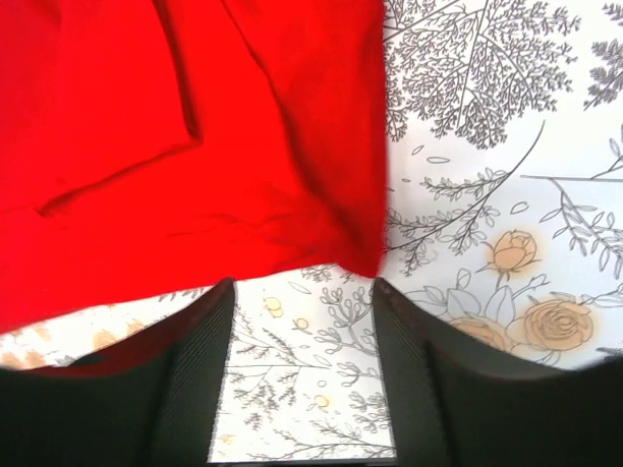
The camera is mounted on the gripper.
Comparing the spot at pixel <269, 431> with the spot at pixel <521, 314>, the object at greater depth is the spot at pixel <269, 431>.
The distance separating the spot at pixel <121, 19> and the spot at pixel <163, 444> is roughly 20.2 cm.
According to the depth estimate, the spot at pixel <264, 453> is 28.2 cm from the camera.
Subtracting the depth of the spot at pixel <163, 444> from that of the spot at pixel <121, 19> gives 12.1 cm.
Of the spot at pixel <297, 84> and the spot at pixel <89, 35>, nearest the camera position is the spot at pixel <297, 84>.
